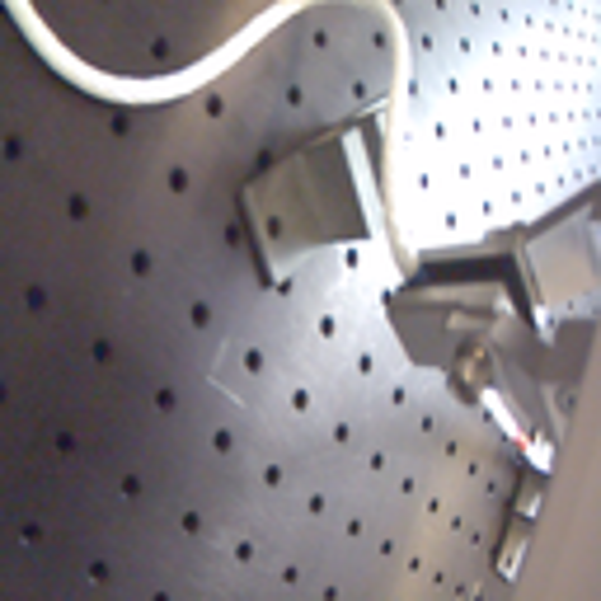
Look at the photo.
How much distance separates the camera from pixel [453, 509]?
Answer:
~24.9cm
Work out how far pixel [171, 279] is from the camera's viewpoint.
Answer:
~15.7cm
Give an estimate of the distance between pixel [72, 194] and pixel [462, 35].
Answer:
~21.1cm
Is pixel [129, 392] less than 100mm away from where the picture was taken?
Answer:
no
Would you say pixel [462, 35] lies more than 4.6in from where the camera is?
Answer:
yes
